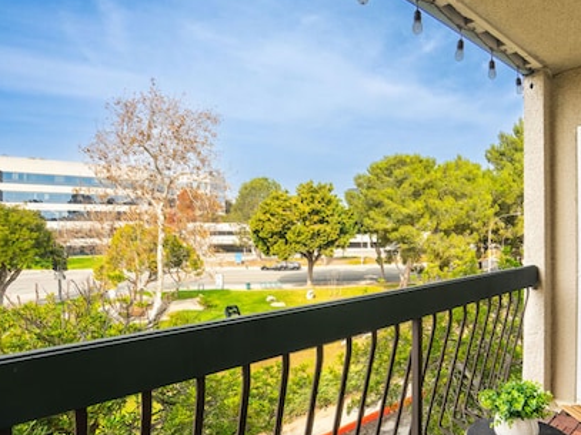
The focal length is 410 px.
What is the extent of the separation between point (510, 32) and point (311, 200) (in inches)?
435

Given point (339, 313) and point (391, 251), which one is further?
point (391, 251)

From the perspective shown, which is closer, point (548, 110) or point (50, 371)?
point (50, 371)

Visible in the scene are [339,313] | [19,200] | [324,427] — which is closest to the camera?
[339,313]

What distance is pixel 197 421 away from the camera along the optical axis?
4.27ft

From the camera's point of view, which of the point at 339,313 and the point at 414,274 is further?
the point at 414,274

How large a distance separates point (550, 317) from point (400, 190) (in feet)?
42.2

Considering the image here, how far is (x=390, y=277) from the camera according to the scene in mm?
15117

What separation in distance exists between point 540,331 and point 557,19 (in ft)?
7.45

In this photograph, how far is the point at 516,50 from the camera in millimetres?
2789

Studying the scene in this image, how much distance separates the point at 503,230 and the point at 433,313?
13.4 meters

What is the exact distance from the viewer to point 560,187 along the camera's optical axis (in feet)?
10.2

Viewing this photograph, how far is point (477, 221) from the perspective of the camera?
45.3 feet

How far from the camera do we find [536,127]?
3132mm

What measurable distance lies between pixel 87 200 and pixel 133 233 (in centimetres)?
102

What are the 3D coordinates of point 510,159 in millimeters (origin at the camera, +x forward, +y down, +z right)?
(15990, -2423, 9158)

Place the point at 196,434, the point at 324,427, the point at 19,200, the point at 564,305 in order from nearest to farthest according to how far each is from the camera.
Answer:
the point at 196,434 < the point at 564,305 < the point at 19,200 < the point at 324,427

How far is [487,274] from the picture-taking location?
2.42 metres

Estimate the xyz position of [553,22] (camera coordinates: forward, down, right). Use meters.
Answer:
(2.37, -1.21, 1.63)

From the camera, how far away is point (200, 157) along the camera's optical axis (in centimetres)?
996

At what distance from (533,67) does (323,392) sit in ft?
29.6

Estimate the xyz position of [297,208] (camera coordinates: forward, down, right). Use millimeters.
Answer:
(12569, -242, 287)

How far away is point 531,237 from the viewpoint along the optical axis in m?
3.13
